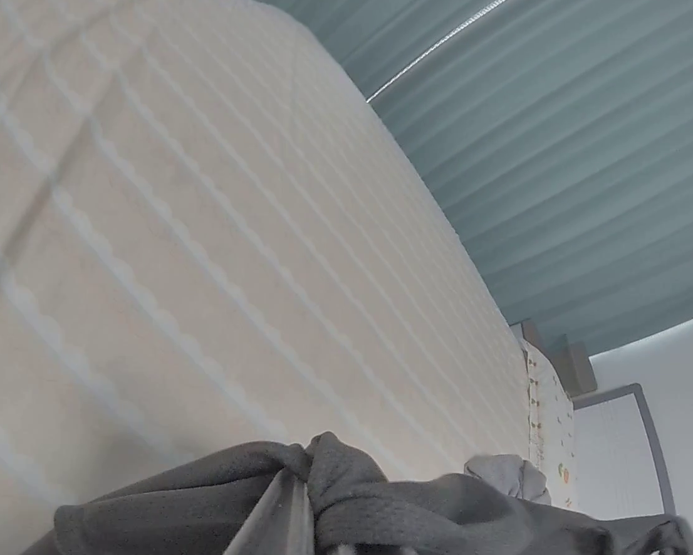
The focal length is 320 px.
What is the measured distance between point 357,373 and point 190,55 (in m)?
0.541

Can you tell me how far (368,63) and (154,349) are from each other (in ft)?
4.732

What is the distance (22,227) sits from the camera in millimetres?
174

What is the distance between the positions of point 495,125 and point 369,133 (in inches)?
26.21

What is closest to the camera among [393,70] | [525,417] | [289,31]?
[289,31]

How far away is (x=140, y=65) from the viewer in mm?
334

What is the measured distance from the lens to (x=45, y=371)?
15.7cm

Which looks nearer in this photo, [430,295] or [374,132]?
[430,295]

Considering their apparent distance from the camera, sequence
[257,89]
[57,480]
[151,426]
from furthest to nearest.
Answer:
[257,89] → [151,426] → [57,480]

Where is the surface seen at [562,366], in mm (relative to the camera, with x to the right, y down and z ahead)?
(1134, 441, 1491)

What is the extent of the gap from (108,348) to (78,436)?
67 millimetres

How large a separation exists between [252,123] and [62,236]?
0.348 m

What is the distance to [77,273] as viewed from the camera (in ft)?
0.656

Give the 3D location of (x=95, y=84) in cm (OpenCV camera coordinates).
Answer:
(-27.0, -22.0, 26.9)

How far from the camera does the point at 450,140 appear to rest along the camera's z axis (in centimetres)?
132.0

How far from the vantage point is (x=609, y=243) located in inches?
49.53

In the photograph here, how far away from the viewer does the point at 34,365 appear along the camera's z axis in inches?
6.00

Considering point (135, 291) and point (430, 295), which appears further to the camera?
point (430, 295)

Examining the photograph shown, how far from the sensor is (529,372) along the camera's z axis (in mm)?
1174

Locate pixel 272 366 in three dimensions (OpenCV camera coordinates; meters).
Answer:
(-0.073, 0.088, 0.310)

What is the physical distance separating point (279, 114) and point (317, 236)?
259 millimetres

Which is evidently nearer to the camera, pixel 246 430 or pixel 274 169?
pixel 246 430

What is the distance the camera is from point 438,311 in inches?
28.19
